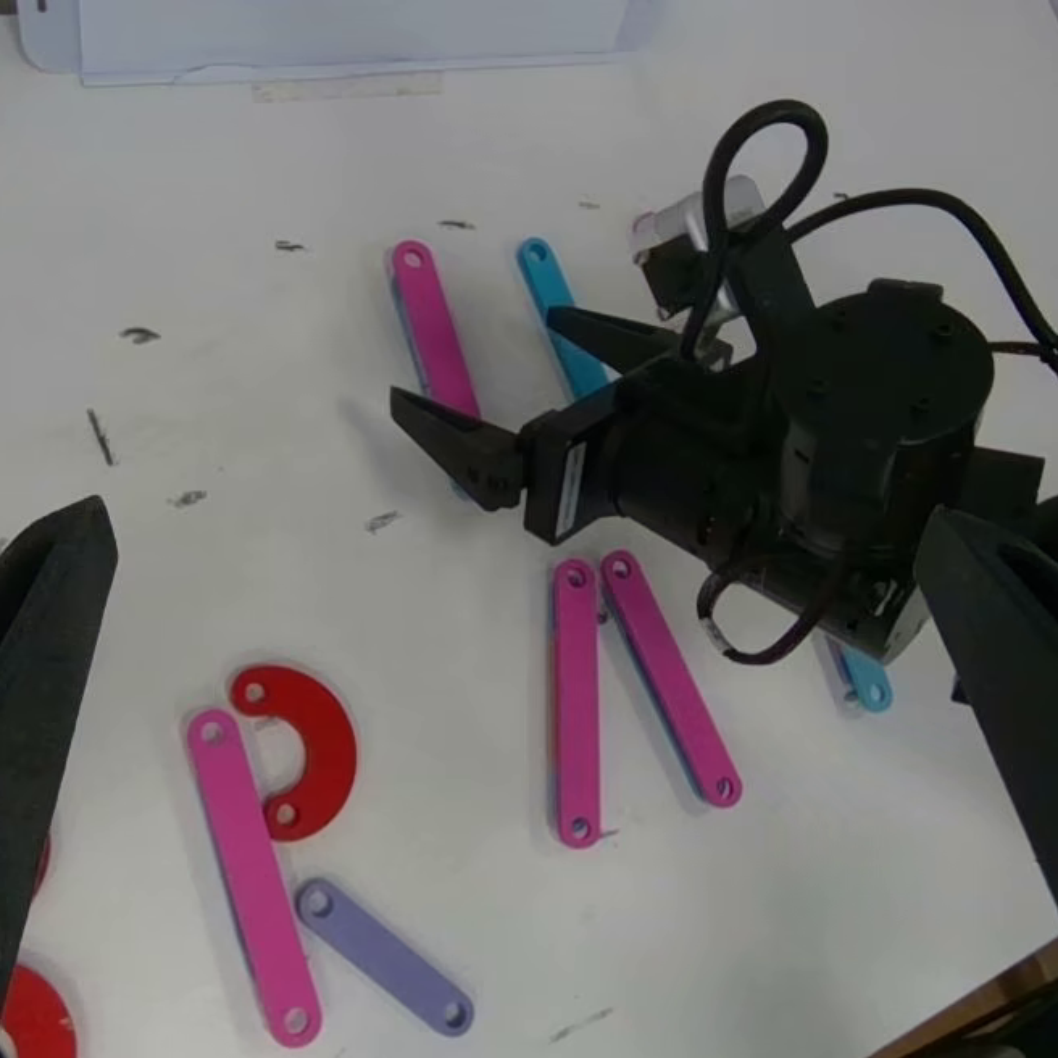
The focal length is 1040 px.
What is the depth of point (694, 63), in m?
0.620
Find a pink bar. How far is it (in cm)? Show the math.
Location: (578, 747)
Edge pixels: (573, 558), (577, 847)
Size in pixels = sqrt((577 - 573)^2 + (847 - 558)^2) = 289 px
Physical size ≈ 13.1 cm
Distance = focal length * physical size / size in pixels = 1040 * 13.1 / 289 = 47.1 cm
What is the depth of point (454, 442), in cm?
43.1
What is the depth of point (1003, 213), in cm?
68.9
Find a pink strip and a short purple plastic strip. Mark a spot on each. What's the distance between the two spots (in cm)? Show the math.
Pink strip: at (220, 760), depth ≈ 40.3 cm
Short purple plastic strip: at (362, 941), depth ≈ 41.0 cm
Gap across the image ≈ 9.1 cm
Depth gap = 41.0 - 40.3 = 0.7 cm
Total distance = sqrt(gap across the image^2 + depth gap^2) = sqrt(9.1^2 + 0.7^2) = 9.1 cm
